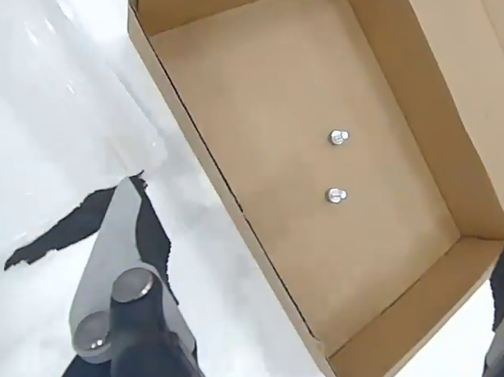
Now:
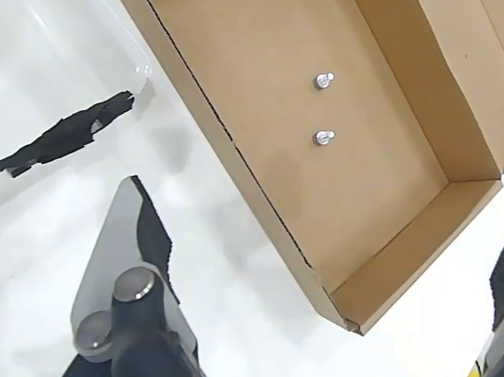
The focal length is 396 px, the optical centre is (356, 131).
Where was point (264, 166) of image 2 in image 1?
[274, 226]
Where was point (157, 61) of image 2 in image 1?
[174, 121]
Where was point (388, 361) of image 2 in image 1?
out of view
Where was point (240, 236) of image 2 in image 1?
[247, 296]
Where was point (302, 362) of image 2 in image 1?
out of view
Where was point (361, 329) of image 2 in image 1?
out of view
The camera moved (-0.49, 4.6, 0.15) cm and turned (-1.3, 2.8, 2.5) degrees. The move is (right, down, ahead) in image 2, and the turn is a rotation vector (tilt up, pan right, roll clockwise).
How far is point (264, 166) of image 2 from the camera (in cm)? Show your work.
In image 1: (274, 226)
Lens distortion: small
With the camera's turn undone = (274, 226) rotated by (1.3, -2.8, -2.5) degrees = (258, 221)
Shift in y = 221 - 166 = 55 px
Pixels from centre = 221 - 131 = 90 px
Depth = (focal length · move down - pixels from centre · move ahead) / shift = (396 · 4.6 - 90 · 0.15) / 55 = (1821.6 - 13.5) / 55 = 1808.1 / 55 = 32.9 cm
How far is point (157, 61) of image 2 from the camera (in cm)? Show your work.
In image 1: (174, 121)
Lens distortion: small
With the camera's turn undone = (174, 121) rotated by (1.3, -2.8, -2.5) degrees = (149, 120)
Shift in y = 120 - 61 = 59 px
Pixels from centre = 120 - 131 = -11 px
Depth = (focal length · move down - pixels from centre · move ahead) / shift = (396 · 4.6 - (-11) · 0.15) / 59 = (1821.6 - (-1.65)) / 59 = 1823.25 / 59 = 30.9 cm
